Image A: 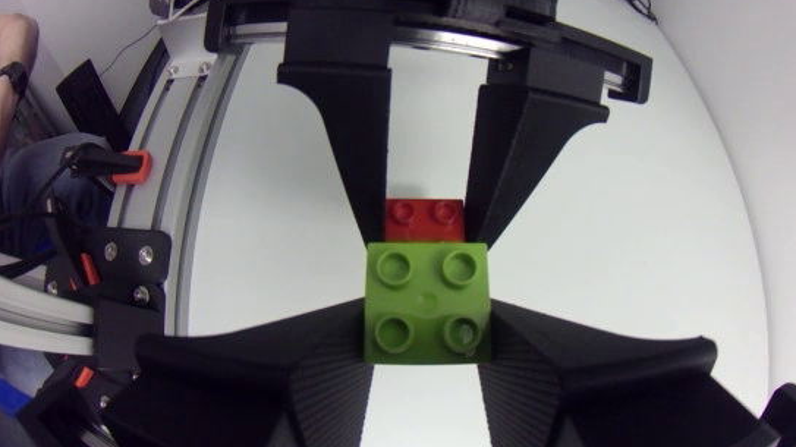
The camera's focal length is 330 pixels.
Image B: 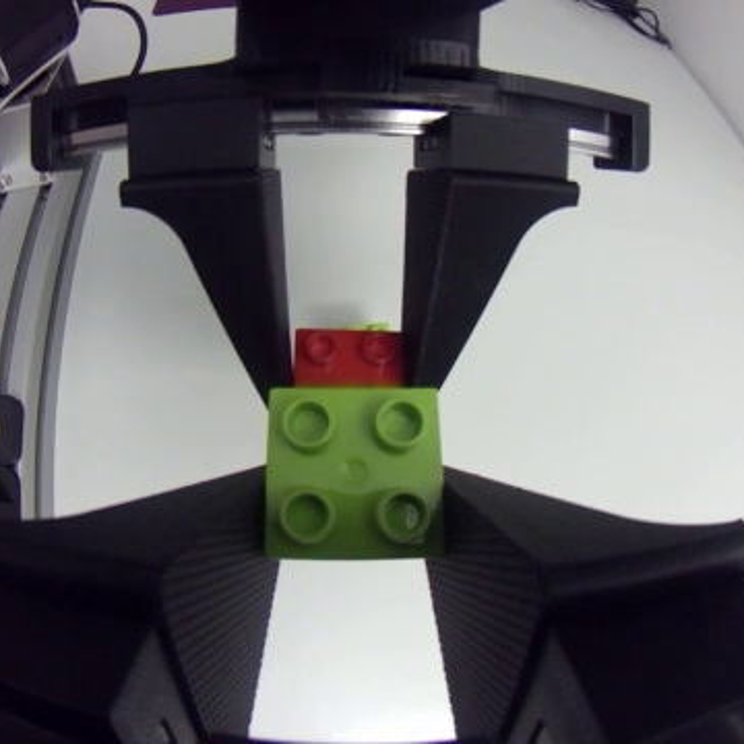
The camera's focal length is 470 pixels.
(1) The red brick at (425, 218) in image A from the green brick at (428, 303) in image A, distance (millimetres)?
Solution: 51 millimetres
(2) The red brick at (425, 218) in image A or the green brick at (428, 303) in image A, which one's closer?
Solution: the green brick
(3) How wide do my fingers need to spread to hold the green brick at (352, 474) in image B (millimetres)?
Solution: 32 millimetres
